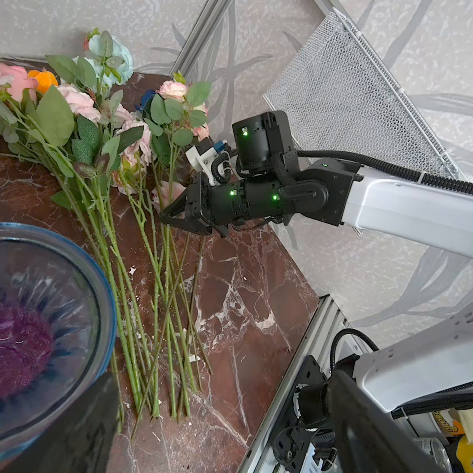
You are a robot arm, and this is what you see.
in this photo, which way does the frilly pink bloom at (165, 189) have to slide to end up at the pink flower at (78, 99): right or left?
=> left
Picture the gripper moving 80 cm forward the way it points: would its fingertips end up past the pink flower? Write 1 for yes and 0 for no.
=> 1
Toward the pink flower, does the frilly pink bloom need to move up or down in the image?
=> up
